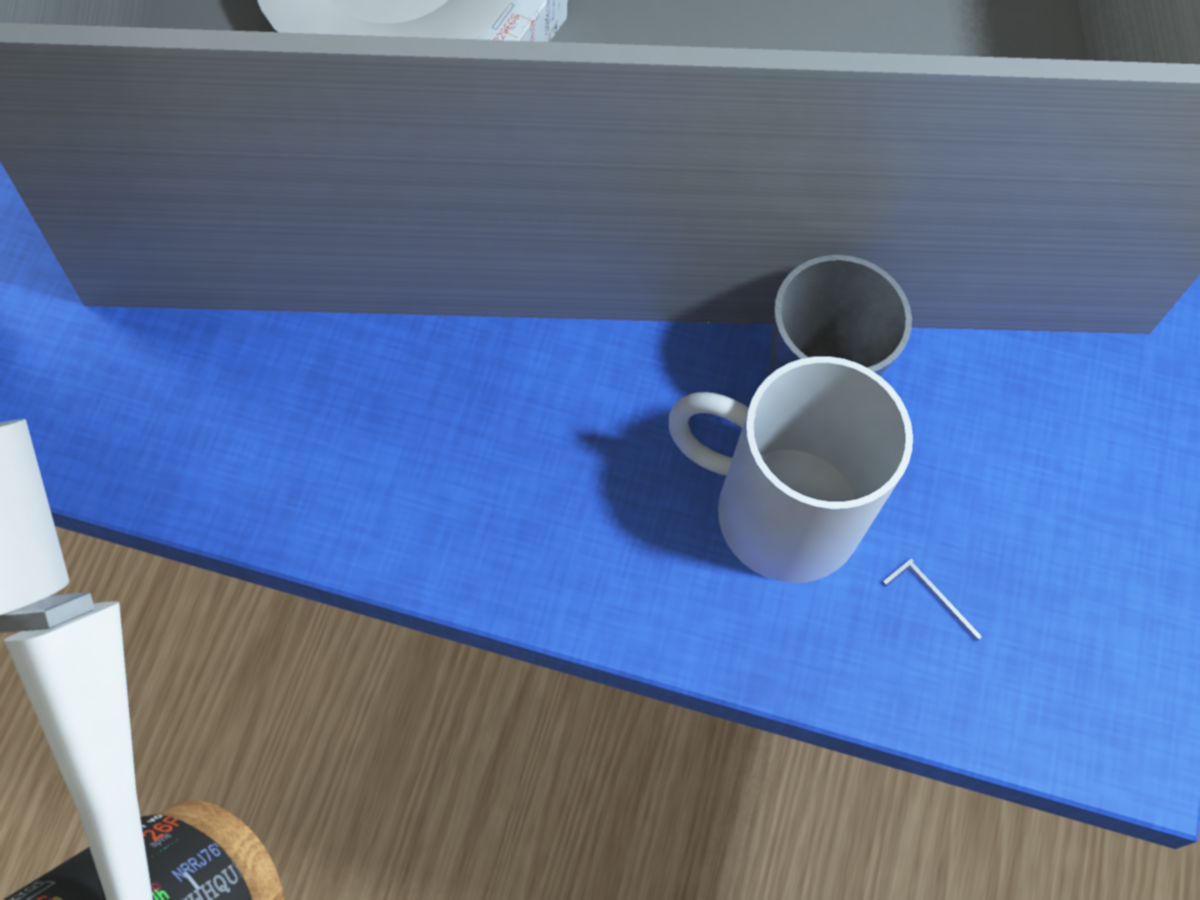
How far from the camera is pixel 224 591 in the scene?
1.430 meters

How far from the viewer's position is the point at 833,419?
2.342 ft

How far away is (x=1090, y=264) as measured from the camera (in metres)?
0.732

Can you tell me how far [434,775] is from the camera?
1366 millimetres

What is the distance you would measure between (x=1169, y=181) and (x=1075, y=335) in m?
0.149

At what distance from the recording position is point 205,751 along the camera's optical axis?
4.477 ft

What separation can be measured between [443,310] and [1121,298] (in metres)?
0.371

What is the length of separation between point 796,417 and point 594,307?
0.133m

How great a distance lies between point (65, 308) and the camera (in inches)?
30.51

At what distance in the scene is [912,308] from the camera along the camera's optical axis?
0.775 m

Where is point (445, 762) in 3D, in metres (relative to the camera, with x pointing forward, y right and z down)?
(1.371, -0.151, 0.305)

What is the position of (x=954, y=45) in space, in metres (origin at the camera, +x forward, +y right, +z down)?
(0.876, 0.221, -0.252)

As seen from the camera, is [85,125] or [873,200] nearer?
[85,125]

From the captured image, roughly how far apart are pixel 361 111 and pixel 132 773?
31.2 cm

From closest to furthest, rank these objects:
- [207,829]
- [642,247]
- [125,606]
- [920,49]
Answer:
1. [207,829]
2. [642,247]
3. [920,49]
4. [125,606]

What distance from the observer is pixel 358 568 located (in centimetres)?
72.3

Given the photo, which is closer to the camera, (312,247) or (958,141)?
(958,141)
